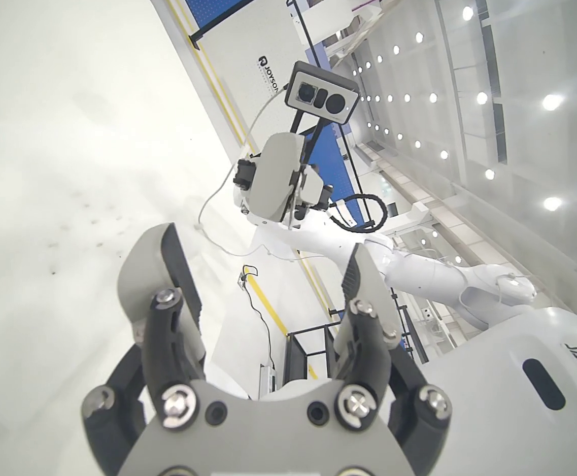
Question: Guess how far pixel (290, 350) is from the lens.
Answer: About 88.0 in.

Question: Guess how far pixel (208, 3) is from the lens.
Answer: About 93.6 in.

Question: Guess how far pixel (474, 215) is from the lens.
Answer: About 196.2 in.

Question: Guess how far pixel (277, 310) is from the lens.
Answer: About 96.5 in.

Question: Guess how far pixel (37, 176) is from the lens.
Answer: About 7.4 in.

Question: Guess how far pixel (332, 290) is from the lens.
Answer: About 156.4 in.

